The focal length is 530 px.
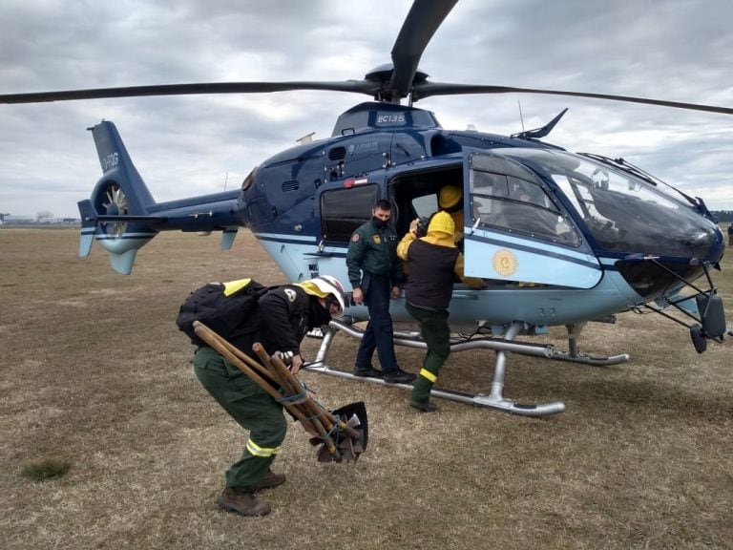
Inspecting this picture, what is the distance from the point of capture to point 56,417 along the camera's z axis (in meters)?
4.64

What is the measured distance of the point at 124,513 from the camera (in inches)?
124

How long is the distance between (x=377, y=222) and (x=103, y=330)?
529cm

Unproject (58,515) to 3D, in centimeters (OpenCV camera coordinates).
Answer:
(-184, 143, 314)

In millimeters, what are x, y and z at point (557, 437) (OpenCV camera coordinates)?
(1507, 1282, 4137)

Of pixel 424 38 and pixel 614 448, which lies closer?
pixel 614 448

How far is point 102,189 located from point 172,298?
2.64 meters

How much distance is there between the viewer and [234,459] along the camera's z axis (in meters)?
3.83

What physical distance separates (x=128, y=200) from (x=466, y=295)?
25.0 feet

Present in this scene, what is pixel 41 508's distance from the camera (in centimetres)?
321

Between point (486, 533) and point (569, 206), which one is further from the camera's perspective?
point (569, 206)

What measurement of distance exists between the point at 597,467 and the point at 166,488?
9.60 ft

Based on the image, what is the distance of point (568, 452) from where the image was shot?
153 inches

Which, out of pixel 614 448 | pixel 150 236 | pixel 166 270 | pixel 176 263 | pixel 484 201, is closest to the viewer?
pixel 614 448

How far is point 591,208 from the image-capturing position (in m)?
4.39

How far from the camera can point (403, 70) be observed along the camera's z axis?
5.66 meters

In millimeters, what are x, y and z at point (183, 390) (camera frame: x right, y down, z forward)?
(-1872, 1178, 5379)

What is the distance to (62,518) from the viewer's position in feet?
10.2

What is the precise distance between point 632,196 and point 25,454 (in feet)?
17.3

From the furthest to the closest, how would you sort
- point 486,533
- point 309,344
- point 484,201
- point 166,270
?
1. point 166,270
2. point 309,344
3. point 484,201
4. point 486,533

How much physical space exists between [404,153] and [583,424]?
316 centimetres

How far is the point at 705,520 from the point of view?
298 centimetres

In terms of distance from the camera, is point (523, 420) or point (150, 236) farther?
point (150, 236)
